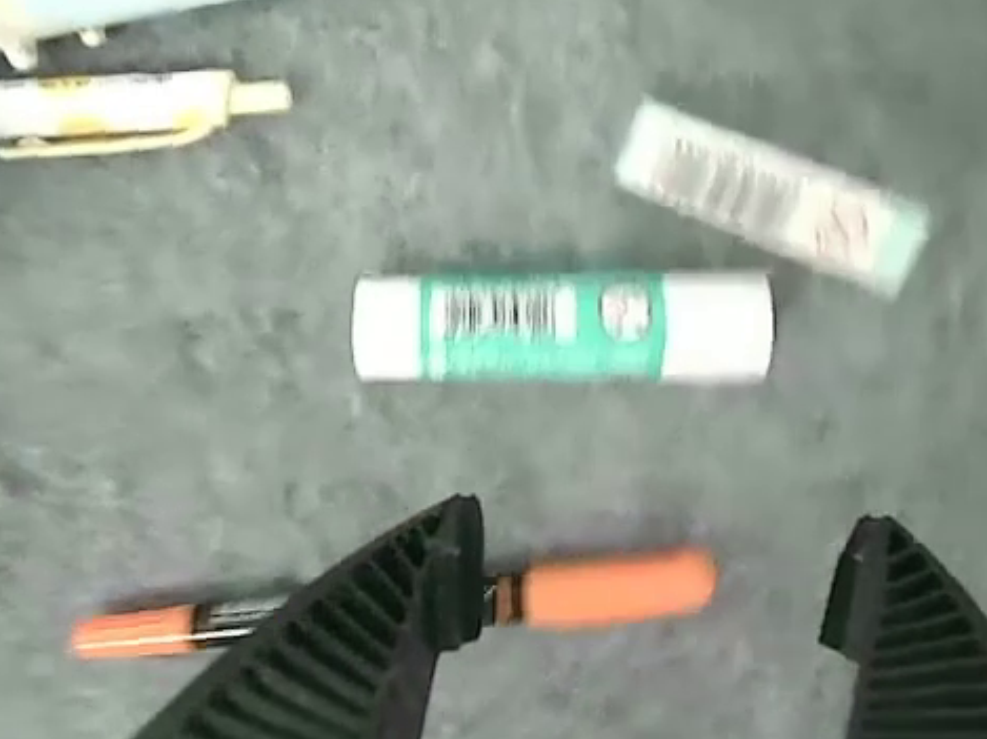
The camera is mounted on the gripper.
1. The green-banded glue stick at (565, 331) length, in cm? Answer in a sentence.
The estimated length of the green-banded glue stick at (565, 331) is 8.3 cm.
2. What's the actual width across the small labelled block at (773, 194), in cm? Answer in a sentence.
The span of the small labelled block at (773, 194) from edge to edge is 1.8 cm.
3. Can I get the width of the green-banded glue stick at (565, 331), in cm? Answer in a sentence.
The green-banded glue stick at (565, 331) is approximately 2.1 cm in width.
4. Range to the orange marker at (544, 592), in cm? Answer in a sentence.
The orange marker at (544, 592) lies at roughly 20.5 cm from the camera.
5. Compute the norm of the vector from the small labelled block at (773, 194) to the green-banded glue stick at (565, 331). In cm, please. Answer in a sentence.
Measured point to point, the small labelled block at (773, 194) and the green-banded glue stick at (565, 331) are 4.8 cm apart.
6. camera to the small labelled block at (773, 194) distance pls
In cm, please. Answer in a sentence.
The small labelled block at (773, 194) lies at roughly 18.2 cm from the camera.
